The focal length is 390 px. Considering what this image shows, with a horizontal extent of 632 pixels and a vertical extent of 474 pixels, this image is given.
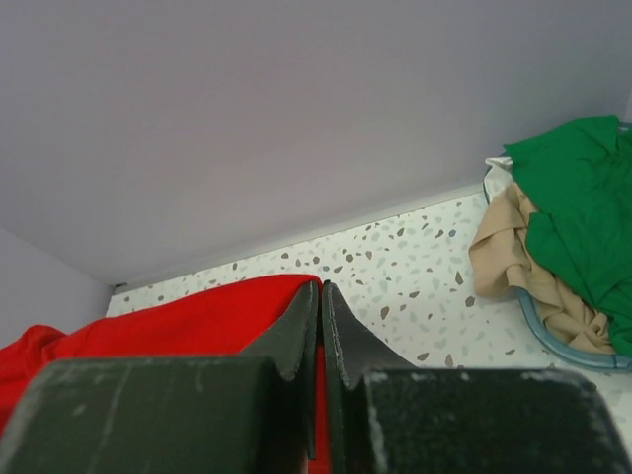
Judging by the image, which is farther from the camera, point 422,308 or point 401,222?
point 401,222

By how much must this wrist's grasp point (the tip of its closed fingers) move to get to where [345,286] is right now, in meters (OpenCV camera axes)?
(0.041, 0.064, 0.579)

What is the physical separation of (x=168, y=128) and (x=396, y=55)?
37.0 centimetres

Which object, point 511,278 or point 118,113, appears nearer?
point 511,278

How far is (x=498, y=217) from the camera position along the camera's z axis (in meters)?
0.577

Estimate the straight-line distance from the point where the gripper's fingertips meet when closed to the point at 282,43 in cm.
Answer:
46.8

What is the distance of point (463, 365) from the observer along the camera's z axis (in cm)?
57.4

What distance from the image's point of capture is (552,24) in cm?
50.5

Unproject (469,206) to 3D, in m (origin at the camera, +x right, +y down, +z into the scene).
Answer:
(0.268, -0.067, 0.713)

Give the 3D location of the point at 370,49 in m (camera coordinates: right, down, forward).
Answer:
(0.064, -0.264, 0.527)

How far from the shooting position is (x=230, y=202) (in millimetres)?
775

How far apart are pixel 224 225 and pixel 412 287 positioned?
0.418 metres

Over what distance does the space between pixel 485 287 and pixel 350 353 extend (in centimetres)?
54.2

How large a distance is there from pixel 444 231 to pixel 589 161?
0.242 metres

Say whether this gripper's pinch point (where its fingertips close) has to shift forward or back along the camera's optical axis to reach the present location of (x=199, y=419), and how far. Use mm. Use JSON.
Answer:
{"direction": "back", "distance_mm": 119}

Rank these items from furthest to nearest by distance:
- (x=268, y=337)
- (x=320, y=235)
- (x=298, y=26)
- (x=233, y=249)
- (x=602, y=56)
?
(x=233, y=249) → (x=320, y=235) → (x=602, y=56) → (x=298, y=26) → (x=268, y=337)

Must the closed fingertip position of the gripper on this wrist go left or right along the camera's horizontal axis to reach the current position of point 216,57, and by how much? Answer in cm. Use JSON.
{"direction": "left", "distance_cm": 14.6}

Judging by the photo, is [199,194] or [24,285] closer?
[199,194]

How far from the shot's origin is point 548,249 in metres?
0.527

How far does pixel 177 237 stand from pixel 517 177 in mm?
690

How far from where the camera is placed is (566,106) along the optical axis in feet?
2.002

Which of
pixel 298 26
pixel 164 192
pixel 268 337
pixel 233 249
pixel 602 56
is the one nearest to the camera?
pixel 268 337

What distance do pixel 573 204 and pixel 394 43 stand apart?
1.075ft

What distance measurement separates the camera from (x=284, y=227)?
846 mm

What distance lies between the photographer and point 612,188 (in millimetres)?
530

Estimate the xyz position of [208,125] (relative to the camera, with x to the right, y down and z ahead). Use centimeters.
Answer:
(-18.4, -18.8, 62.1)

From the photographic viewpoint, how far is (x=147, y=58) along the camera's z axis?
0.526 m
